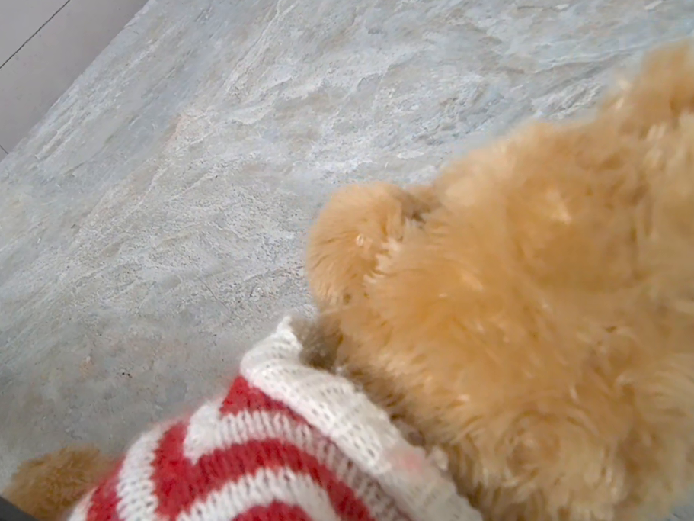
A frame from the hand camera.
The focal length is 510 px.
1. Need depth of the spot at pixel (489, 222) from the camera. Measure in cm. Number only.
10.8
2. Compute the norm of the vector from the spot at pixel (378, 413) to the spot at pixel (465, 217). Measure in cm. Number only.
4.2
3. What's the range from the camera to the spot at pixel (517, 305)? Measure in cm. Number only.
10.2
4. Depth to the spot at pixel (378, 413), please. Measure in cm. Number only.
9.5
5. Quick sanity check: the spot at pixel (465, 217) more than 6 centimetres out from the camera? True or false?
true
6. How far off is the spot at pixel (517, 305) from the spot at pixel (409, 353)? Measure in cm. Number only.
2.2
